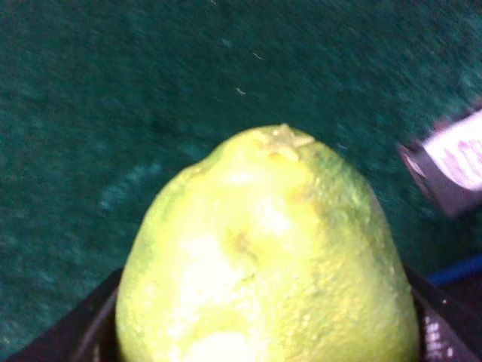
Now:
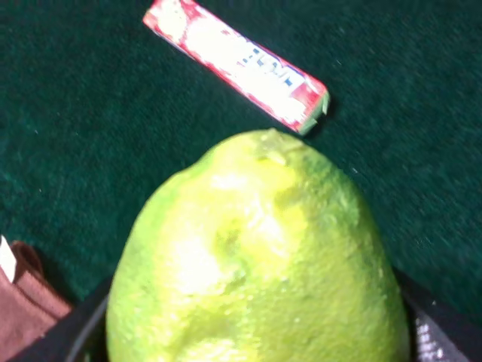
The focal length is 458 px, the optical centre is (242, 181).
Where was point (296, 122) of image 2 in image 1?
out of view
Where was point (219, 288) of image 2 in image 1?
moved
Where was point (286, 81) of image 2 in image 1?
out of view
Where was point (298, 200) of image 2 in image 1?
moved
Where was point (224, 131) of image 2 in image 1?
out of view
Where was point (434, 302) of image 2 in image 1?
on the gripper
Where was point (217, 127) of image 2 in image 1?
out of view
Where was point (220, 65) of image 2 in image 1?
out of view
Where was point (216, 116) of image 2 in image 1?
out of view
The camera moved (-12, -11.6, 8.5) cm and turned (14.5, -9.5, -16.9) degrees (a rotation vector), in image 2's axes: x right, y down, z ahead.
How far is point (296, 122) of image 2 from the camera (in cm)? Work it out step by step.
Same point in image 1: out of view, so can't triangulate
Depth by eye ≈ 25.9 cm
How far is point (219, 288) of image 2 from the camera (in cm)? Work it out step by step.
Same point in image 1: it moved, so can't triangulate
Depth by eye ≈ 7.3 cm
